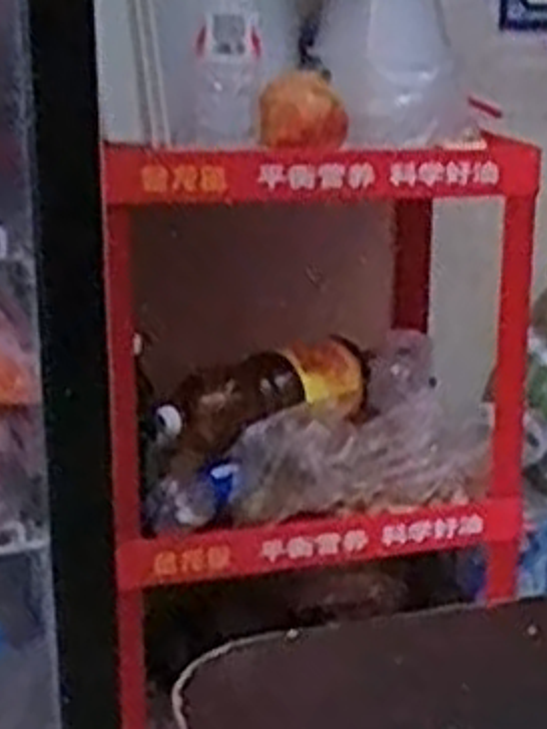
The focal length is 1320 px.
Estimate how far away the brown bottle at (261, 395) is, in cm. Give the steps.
Edge pixels: (162, 430), (367, 360)
True size ≈ 24.7 cm
Size in the image = √((367 - 162)² + (430 - 360)²) = 217 px
Depth = focal length · true size / size in the image = 1320 · 24.7 / 217 = 150.2 cm
